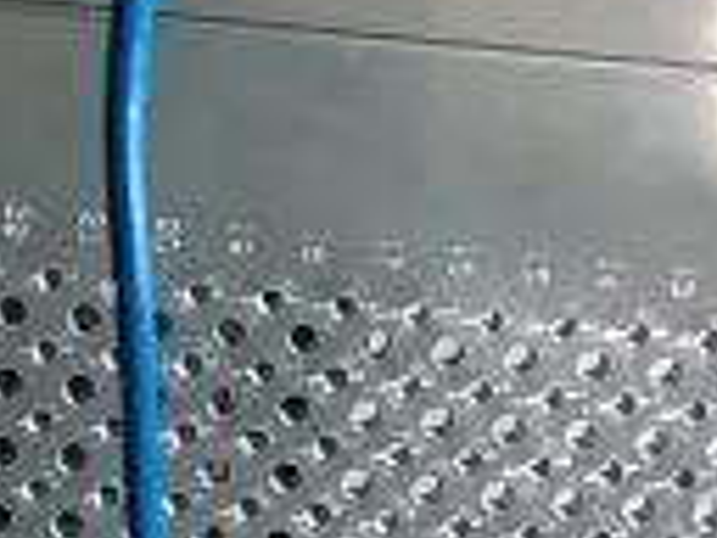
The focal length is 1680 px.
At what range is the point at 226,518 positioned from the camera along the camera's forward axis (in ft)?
1.533

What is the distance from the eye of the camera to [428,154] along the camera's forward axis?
1.484 feet

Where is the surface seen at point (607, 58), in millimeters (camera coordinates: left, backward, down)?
(-64, -454, -53)

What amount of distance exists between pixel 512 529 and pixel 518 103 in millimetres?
118

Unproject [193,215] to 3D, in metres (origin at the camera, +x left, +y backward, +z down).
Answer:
(0.044, -0.449, -0.014)

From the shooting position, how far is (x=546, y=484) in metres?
0.475

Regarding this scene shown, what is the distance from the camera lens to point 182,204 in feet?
1.471

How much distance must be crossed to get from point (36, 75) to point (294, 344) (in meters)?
0.100

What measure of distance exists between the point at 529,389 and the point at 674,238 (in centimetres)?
5.5

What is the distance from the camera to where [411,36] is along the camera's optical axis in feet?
1.465

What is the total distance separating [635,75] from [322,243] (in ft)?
0.299

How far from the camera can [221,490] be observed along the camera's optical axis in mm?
465

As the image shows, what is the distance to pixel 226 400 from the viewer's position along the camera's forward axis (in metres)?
0.466

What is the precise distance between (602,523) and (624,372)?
0.044m

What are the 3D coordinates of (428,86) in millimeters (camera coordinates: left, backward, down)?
(-18, -449, -47)

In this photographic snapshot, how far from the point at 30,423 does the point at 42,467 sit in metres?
0.013

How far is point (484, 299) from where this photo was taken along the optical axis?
462 millimetres

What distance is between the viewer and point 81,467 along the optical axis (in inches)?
18.13
